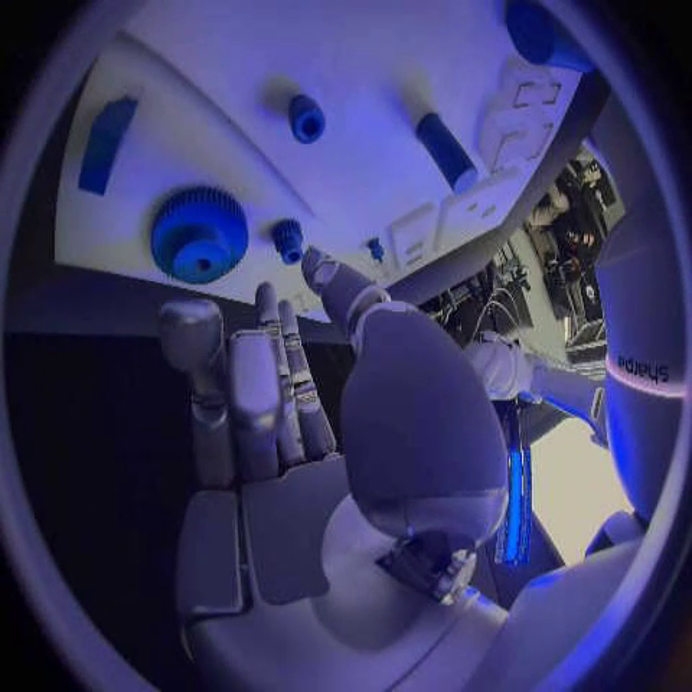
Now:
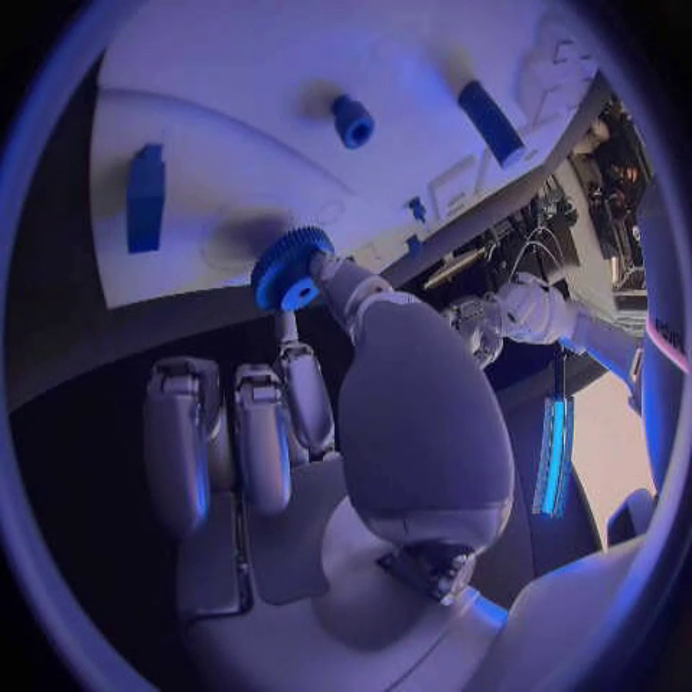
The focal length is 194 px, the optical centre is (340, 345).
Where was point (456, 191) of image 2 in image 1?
[415, 239]
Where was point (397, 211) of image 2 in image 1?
[356, 247]
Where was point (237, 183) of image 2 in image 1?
[193, 165]
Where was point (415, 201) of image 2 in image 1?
[374, 241]
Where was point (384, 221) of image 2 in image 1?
[340, 256]
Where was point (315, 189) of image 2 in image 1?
[270, 197]
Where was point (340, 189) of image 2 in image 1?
[296, 206]
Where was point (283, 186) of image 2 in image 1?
[238, 184]
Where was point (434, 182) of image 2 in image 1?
[393, 225]
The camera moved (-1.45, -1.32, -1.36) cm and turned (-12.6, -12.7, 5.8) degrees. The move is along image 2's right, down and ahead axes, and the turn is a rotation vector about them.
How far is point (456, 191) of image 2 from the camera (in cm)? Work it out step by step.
In image 1: (415, 239)
Lens distortion: too large to triangulate
Depth ~ 16.5 cm
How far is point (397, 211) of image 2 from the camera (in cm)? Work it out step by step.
In image 1: (356, 247)
Lens distortion: too large to triangulate
Depth ~ 18.0 cm
